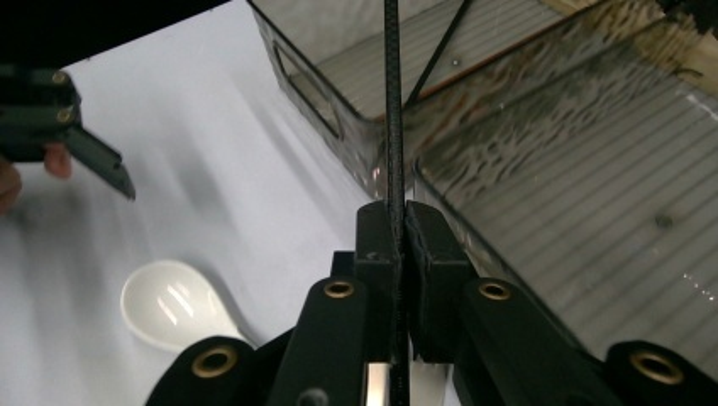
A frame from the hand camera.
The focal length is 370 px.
How far is the surface at (596, 197) to the surface at (566, 225)?
Answer:
3.0 centimeters
Work out how far the surface at (527, 212) is from the camera's viewpoint.
Answer:
22.3 centimeters
Of the two, the surface at (566, 225) and the surface at (317, 29), which one is farther back?
Answer:
The surface at (317, 29)
What's the camera's distance to the surface at (115, 307)?
Answer:
21.9 centimeters
Range to the surface at (468, 71)?
Answer:
18.4 centimeters
camera to the surface at (307, 185) distance pls
Answer:
25.1 centimeters
